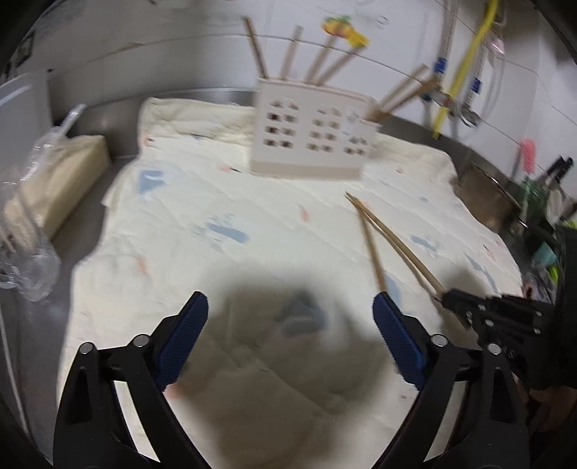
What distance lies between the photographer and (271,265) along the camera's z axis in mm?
206

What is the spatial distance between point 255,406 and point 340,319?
0.099 meters

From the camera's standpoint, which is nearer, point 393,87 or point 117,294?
point 117,294

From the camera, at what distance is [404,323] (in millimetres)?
80

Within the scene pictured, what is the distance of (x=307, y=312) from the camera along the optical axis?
0.578ft

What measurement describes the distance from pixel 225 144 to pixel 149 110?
0.160 metres

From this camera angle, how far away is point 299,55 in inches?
12.39

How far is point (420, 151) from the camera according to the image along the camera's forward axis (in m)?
0.461

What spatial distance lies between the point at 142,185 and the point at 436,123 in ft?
2.135

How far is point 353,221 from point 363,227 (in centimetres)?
1.5

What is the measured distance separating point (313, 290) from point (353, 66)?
1.387 feet

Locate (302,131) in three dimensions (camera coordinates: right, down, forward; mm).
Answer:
(16, -140, 285)

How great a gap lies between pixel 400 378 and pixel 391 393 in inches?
0.63

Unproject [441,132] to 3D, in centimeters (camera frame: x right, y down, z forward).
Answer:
(41.7, -27.8, 46.5)

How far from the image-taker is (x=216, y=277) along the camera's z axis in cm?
18.5

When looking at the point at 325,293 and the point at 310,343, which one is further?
the point at 325,293

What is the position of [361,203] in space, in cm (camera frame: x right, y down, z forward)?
(10.1, -4.3, 30.7)

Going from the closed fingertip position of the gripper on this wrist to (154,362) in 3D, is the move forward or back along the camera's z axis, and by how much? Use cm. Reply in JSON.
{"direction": "back", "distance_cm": 7.3}

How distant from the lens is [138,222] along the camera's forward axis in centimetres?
21.0

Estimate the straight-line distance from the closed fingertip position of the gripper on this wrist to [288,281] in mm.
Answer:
67

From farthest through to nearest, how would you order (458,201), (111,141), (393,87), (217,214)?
(458,201)
(393,87)
(111,141)
(217,214)

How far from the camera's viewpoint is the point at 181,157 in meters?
0.314

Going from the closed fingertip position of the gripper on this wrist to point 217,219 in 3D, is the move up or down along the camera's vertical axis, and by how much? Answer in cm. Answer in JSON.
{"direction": "up", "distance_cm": 5.0}

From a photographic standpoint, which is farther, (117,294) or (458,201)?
(458,201)

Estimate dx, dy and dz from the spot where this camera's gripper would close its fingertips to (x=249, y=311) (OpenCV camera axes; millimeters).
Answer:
(-33, 28, 37)

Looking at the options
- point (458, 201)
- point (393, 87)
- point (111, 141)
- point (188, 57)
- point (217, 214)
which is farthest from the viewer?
point (458, 201)

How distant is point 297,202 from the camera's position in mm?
288
